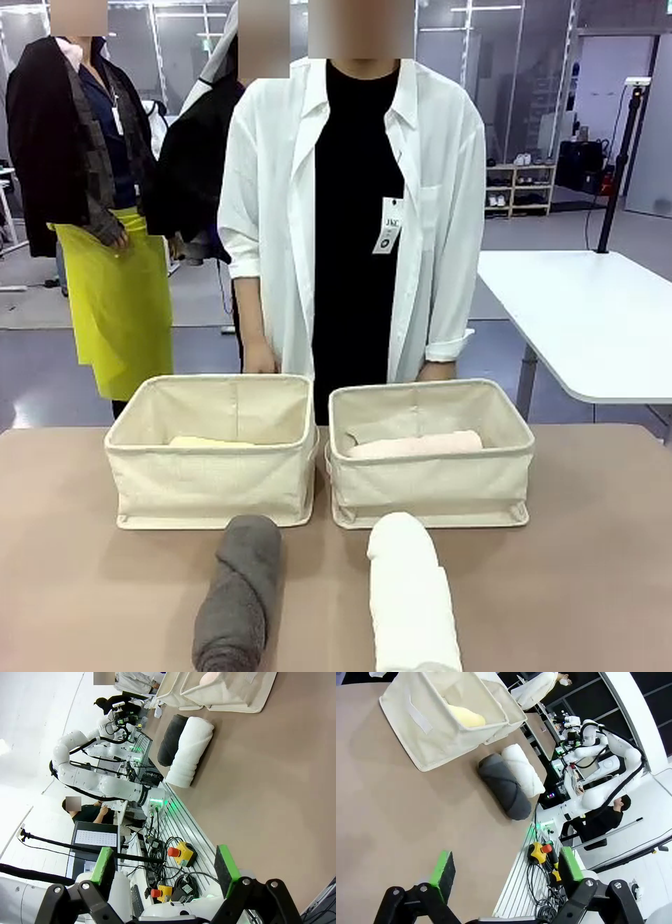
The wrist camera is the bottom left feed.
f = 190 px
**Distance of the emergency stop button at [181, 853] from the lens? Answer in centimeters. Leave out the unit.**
71.9

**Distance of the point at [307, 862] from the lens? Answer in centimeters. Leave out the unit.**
21.1

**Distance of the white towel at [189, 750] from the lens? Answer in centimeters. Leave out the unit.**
53.6

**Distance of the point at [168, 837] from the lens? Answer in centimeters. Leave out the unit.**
98.8

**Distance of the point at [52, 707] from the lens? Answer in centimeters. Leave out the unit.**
370.9

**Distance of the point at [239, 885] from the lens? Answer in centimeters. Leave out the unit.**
9.0

